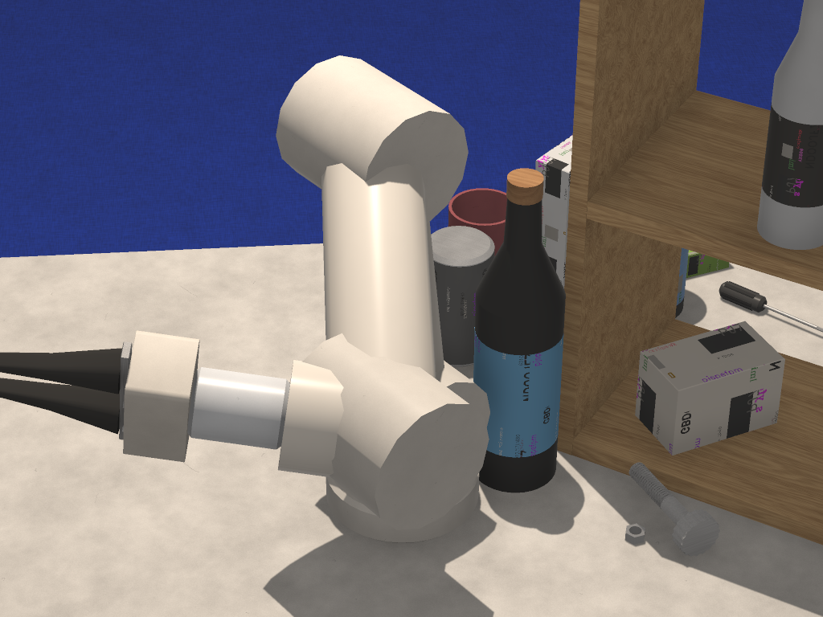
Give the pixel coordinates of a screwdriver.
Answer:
(753, 300)

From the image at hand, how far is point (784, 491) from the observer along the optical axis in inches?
72.55

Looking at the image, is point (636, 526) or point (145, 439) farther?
point (636, 526)

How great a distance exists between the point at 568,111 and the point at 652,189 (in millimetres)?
2151

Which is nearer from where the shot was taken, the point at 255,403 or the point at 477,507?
the point at 255,403

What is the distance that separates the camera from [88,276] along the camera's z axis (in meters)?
2.14

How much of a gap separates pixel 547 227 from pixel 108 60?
2188 mm

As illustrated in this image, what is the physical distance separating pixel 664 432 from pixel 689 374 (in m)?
0.06

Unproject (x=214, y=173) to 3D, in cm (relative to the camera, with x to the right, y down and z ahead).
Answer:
(-34.4, -23.7, 372.0)

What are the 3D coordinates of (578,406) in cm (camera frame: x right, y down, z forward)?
(14.8, 8.7, 188.5)

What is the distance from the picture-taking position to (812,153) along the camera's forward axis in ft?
5.40

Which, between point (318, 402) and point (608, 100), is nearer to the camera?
point (318, 402)

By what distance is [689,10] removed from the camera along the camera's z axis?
1833 mm

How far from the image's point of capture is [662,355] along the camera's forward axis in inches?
74.09

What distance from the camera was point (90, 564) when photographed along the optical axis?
1786 millimetres

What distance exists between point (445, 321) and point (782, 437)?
328 mm

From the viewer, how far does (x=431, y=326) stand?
1542mm

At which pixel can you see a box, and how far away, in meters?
(709, 387), 1.855 meters

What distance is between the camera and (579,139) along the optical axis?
1726 mm
